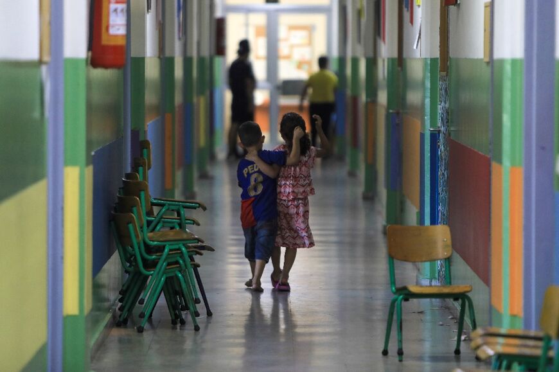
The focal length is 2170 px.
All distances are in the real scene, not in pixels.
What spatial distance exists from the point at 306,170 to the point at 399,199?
5.03 metres

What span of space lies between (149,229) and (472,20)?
2.53m

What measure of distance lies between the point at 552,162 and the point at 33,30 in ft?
7.77

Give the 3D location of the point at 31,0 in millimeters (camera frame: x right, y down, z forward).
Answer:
(-1060, -793, 9266)

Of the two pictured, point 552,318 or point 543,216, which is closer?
point 552,318

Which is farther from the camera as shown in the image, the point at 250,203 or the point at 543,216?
the point at 250,203

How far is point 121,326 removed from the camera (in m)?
12.7

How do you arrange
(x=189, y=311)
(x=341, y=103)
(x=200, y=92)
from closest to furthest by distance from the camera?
(x=189, y=311) < (x=200, y=92) < (x=341, y=103)

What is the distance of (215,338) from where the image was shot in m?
12.1

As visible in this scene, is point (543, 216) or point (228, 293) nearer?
point (543, 216)

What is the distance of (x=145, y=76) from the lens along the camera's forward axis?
16.2 m

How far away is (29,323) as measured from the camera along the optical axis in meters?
9.30

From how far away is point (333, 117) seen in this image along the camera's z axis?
3656cm

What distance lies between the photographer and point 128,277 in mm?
13258

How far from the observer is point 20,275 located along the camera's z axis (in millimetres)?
8812

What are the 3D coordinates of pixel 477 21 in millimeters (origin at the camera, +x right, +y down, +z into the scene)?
(1097, -914, 12055)

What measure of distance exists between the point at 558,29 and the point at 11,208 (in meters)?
2.63

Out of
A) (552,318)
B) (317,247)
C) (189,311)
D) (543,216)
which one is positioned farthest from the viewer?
(317,247)

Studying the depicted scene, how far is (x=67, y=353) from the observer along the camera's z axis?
1031 centimetres

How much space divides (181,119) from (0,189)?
16.1 metres

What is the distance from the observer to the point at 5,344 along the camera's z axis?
27.4 ft

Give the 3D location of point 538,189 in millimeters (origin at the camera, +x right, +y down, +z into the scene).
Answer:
(1155, 17, 9695)

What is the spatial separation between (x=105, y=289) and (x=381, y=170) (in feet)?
36.5
